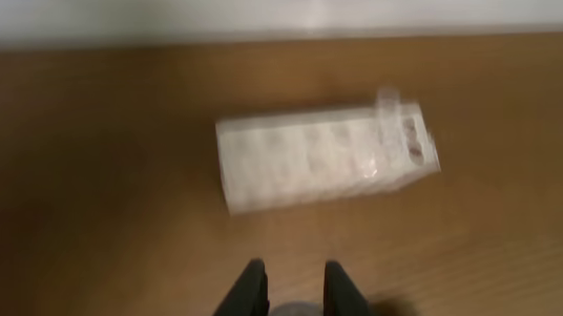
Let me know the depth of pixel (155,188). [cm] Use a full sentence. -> From where the picture was taken, pixel (155,188) is about 33.1 cm away.
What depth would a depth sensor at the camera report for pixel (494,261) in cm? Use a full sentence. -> Seen from the camera, pixel (494,261) lies at a depth of 35.3 cm.
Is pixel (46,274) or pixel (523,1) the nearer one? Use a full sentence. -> When pixel (46,274) and pixel (523,1) are compared by distance to the camera, the closer is pixel (46,274).
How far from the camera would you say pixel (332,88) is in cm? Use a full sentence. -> Measured from the camera, pixel (332,88) is 38.2 cm away.
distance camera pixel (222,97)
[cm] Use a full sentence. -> Pixel (222,97) is at a depth of 36.3 cm.
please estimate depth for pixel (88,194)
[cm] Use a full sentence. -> Pixel (88,194) sits 32.1 cm from the camera.
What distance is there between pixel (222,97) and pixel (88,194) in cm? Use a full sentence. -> Pixel (88,194) lies at a distance from pixel (222,97) of about 15.8 cm.
